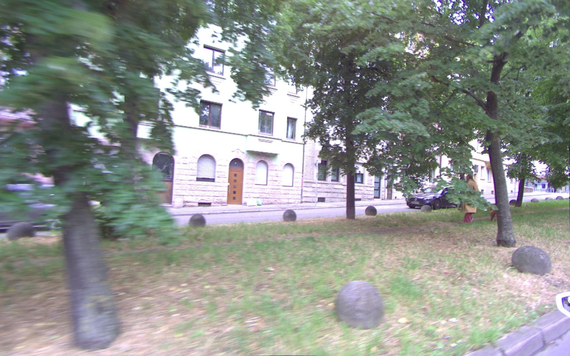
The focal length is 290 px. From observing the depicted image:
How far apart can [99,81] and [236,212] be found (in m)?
13.6

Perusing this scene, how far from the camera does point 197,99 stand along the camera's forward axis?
4.12 meters

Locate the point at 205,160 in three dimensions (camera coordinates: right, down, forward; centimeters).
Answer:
(-502, -118, 1804)

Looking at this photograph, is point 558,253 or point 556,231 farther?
point 556,231

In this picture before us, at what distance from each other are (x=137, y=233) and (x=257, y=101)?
4.60m

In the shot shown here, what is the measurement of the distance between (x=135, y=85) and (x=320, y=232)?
229 inches

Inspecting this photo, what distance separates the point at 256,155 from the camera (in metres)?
19.5

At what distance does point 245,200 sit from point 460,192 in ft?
48.0

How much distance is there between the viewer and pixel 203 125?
1800cm

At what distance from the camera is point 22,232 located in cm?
636

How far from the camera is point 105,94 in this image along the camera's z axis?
2316mm

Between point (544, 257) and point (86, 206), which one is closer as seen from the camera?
point (86, 206)

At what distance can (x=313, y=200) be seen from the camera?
22.1 meters

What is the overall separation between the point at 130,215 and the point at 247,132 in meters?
16.9

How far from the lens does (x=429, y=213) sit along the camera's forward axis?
1179cm

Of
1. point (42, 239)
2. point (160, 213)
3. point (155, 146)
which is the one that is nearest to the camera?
point (160, 213)

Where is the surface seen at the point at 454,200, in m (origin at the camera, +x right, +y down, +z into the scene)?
(3.26, 0.37, 5.69)

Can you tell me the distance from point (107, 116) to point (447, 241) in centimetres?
696

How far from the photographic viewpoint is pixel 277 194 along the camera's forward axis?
20377mm

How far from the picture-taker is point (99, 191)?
2272 mm

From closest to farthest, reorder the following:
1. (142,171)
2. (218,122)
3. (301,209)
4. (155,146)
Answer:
(142,171) → (155,146) → (301,209) → (218,122)

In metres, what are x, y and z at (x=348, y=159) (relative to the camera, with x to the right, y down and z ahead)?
(1.84, -0.60, 8.76)

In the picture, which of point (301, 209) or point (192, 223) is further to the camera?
point (301, 209)
